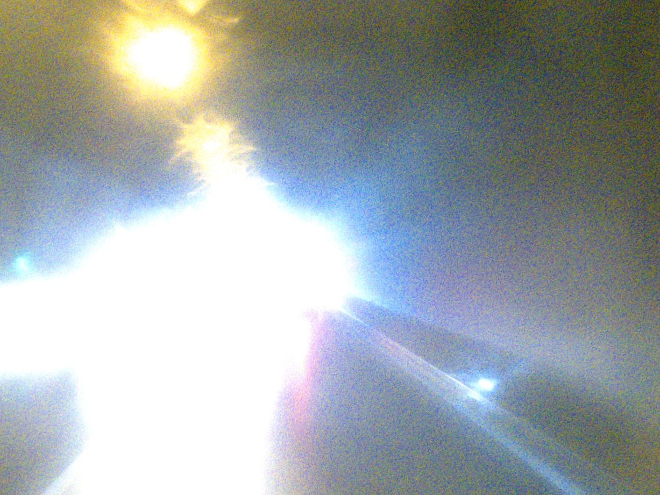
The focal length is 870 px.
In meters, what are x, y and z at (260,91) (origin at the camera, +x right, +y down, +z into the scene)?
(-1.44, -3.06, 17.90)

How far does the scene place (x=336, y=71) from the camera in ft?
58.3

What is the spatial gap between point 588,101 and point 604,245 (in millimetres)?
1633

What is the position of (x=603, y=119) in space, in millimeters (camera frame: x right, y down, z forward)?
(3156, -1408, 10180)

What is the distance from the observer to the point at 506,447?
739 cm

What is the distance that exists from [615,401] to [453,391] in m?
2.38

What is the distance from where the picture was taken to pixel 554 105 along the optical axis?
453 inches

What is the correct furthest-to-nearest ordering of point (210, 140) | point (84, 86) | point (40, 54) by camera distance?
1. point (210, 140)
2. point (84, 86)
3. point (40, 54)

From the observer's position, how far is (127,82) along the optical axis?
17572 millimetres

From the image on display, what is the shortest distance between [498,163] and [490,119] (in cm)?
73

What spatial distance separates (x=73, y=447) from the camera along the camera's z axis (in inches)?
261

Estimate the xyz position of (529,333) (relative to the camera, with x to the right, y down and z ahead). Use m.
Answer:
(2.96, 1.22, 12.96)

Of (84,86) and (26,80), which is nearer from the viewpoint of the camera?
(26,80)

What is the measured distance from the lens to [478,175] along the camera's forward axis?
1614 cm

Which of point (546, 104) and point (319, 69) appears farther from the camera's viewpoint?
point (319, 69)

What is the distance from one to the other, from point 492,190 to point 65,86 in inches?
342

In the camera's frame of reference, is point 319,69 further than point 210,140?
No

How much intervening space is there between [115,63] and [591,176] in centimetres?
1034

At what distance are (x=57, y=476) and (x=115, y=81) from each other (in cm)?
1262

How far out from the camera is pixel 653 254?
883 centimetres

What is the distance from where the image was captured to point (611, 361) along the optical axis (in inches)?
381

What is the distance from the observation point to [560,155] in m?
11.6

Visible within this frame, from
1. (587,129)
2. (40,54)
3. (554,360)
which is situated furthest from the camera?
(40,54)
